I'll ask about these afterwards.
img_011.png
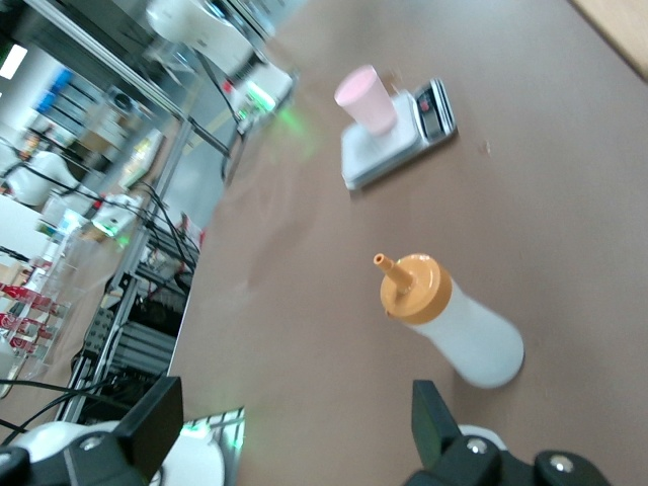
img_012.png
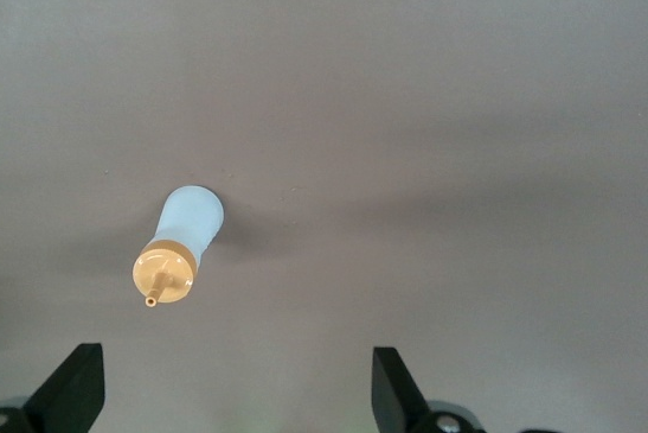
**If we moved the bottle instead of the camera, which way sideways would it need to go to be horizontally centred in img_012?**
Right.

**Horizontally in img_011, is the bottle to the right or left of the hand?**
Right.

